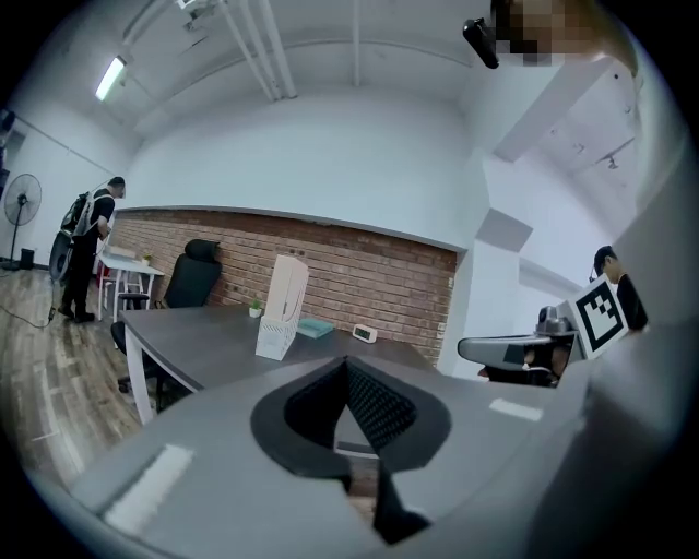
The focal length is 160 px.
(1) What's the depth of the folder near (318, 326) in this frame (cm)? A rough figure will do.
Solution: approx. 85 cm
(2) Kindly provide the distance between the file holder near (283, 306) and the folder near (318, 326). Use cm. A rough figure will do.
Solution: approx. 42 cm
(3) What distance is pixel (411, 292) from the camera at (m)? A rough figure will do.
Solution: approx. 1.05 m
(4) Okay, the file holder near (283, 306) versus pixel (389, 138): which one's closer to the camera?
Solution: the file holder near (283, 306)
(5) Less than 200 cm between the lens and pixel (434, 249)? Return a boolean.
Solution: true
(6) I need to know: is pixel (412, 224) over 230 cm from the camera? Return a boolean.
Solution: false
